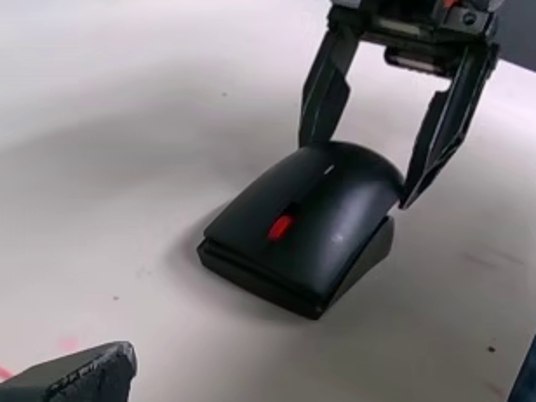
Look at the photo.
The mouse less wide than 5 inches?
Answer: Yes
